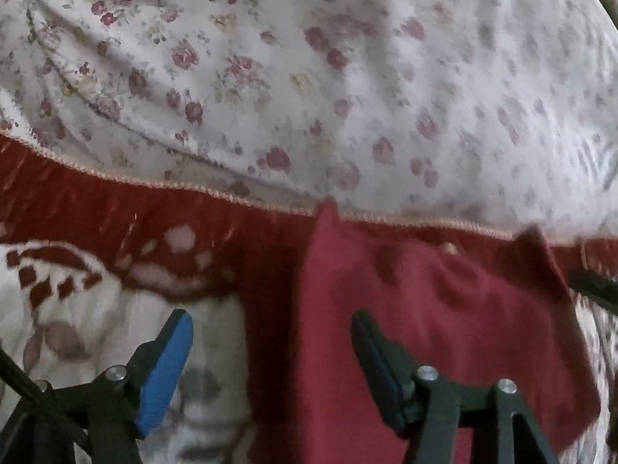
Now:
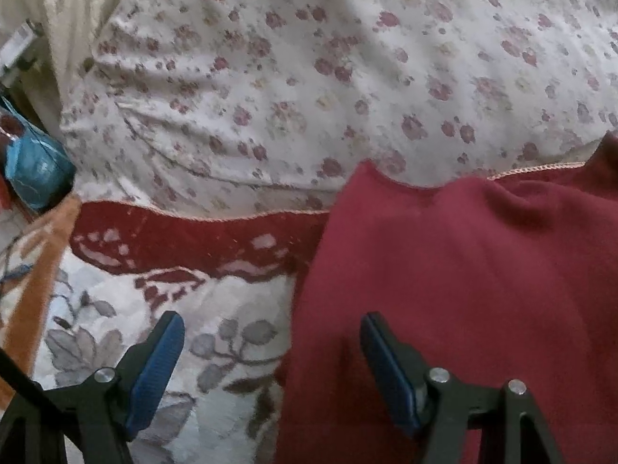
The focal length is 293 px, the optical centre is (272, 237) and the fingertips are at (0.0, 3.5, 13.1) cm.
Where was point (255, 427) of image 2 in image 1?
out of view
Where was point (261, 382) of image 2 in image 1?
[218, 450]
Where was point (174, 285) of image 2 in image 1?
[58, 270]
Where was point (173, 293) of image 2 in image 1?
[57, 284]
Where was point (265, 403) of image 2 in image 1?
out of view
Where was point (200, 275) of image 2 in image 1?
[93, 263]
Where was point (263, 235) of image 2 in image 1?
[178, 224]
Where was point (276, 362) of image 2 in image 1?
[230, 431]
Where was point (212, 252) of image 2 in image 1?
[106, 228]
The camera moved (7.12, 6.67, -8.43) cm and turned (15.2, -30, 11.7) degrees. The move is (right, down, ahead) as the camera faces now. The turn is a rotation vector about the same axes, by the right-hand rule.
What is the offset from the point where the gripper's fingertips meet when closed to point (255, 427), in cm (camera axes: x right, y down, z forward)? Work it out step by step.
Match in image 1: out of view, so can't triangulate
Depth: about 15.3 cm
Right of the camera: about -1.1 cm
Down from the camera: about 11.7 cm
From the fingertips = (right, down, depth) - fingertips = (-1.1, 11.7, 15.3) - (0.0, 3.5, 13.1) = (-1.1, 8.2, 2.2) cm
If I closed now, would that point be between the fingertips? no
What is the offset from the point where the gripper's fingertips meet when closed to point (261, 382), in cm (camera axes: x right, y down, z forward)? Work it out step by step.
Match in image 1: (218, 450)
Lens distortion: too large to triangulate
Depth: about 18.1 cm
Right of the camera: about -0.8 cm
Down from the camera: about 9.8 cm
From the fingertips = (right, down, depth) - fingertips = (-0.8, 9.8, 18.1) - (0.0, 3.5, 13.1) = (-0.8, 6.3, 5.0) cm
If I closed now, would that point be between the fingertips? no
